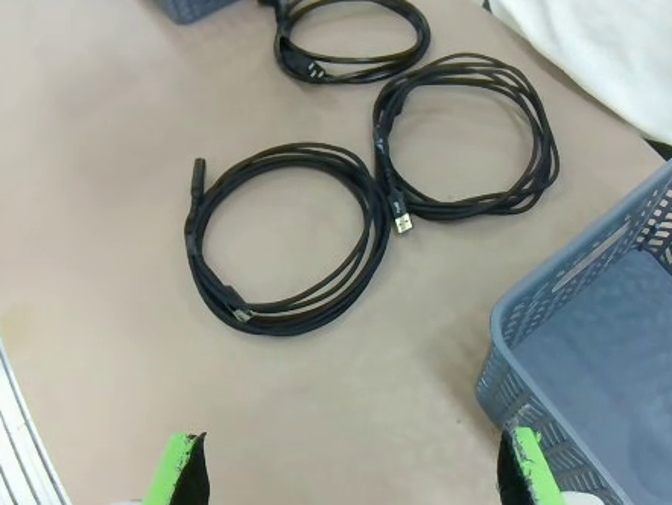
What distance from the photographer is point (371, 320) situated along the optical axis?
0.41 meters

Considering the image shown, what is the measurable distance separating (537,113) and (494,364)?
0.27 meters

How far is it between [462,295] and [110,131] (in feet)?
1.24

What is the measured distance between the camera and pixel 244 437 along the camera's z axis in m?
0.38

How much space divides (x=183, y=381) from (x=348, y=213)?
189 millimetres

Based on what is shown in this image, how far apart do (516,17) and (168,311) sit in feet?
1.48

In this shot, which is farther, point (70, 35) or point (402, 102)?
point (70, 35)

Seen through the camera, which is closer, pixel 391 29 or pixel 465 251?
pixel 465 251

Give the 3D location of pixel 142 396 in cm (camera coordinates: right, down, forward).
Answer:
(-15.0, 10.8, 39.5)

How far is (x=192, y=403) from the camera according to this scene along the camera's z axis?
1.280 feet

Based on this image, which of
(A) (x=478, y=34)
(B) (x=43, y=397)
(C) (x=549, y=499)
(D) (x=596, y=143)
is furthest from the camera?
(A) (x=478, y=34)

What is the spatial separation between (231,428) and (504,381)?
0.20 meters

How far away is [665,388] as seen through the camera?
36.3 cm

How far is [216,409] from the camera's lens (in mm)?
386

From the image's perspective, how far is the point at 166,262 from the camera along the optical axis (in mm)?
447

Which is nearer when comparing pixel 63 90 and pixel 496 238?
pixel 496 238

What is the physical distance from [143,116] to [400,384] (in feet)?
1.20

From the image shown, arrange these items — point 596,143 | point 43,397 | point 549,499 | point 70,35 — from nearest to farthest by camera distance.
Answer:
point 549,499 → point 43,397 → point 596,143 → point 70,35

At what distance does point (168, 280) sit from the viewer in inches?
17.27

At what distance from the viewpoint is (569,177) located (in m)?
0.46

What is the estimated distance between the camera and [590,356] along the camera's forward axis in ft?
1.25

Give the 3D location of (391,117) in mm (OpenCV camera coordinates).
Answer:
(49, -120, 479)

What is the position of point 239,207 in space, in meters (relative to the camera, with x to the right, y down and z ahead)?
(-0.083, -0.039, 0.466)
